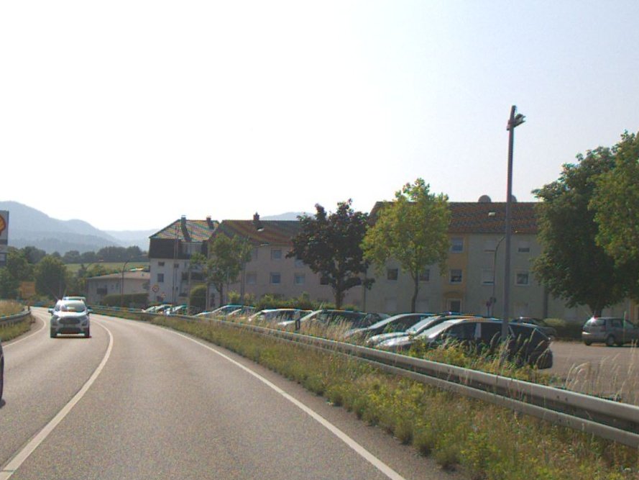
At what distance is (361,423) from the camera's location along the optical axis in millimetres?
15537

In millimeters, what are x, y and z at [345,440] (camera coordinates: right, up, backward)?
(302, -2227, -13567)

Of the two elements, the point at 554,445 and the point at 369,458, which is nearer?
the point at 554,445

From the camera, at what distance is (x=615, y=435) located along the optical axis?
922 cm

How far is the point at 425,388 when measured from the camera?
13995mm

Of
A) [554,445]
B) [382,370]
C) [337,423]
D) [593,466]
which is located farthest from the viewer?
[382,370]

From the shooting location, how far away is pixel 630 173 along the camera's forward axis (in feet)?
221

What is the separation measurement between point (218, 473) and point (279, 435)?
322cm

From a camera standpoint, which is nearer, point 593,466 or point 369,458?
point 593,466

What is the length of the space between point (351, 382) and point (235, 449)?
21.0 ft

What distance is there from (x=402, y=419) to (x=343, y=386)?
5176mm

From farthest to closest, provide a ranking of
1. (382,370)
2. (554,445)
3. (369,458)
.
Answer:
(382,370)
(369,458)
(554,445)

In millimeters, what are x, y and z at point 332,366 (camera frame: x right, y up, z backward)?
(219, -2110, -20365)

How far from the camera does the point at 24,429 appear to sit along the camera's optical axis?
47.2ft

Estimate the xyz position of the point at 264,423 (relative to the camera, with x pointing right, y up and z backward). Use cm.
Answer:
(-74, -236, -1557)

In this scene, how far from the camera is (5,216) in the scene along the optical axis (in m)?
73.8

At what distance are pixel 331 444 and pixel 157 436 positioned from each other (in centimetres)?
213

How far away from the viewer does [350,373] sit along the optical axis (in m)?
19.2

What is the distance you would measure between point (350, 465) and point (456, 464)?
1028 millimetres

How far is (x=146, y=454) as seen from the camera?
12031mm

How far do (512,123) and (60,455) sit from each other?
606 inches

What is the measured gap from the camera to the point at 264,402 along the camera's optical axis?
1879 centimetres

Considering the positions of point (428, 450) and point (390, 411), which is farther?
point (390, 411)
